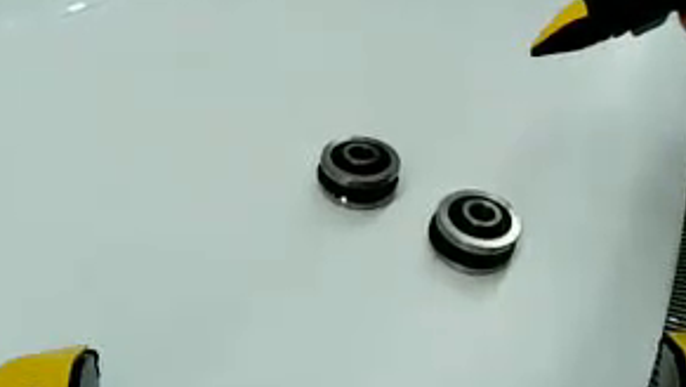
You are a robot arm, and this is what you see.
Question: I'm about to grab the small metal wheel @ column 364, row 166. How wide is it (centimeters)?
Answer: 4.2 cm

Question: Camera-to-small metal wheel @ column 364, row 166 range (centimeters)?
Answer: 25.5 cm

